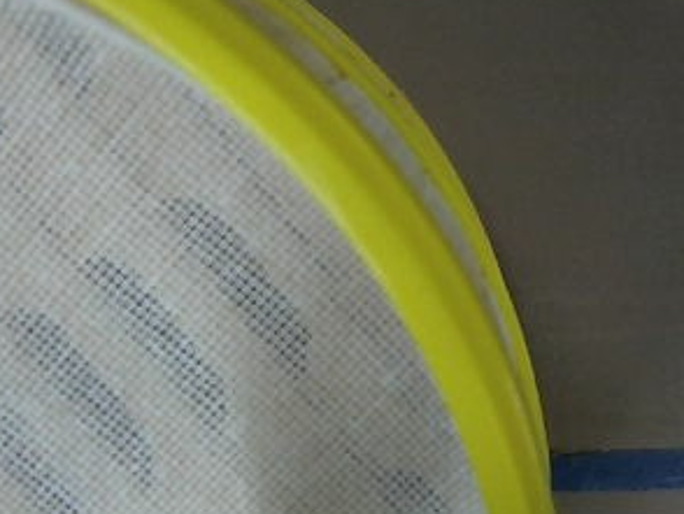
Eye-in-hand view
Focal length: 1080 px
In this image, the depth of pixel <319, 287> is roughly 14.1 cm.
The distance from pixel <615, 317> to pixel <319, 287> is 11.5 cm.
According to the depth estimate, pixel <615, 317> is 23.7 cm from the camera.
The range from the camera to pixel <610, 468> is 24.3 cm.
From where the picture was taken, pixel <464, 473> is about 14.1 cm away.
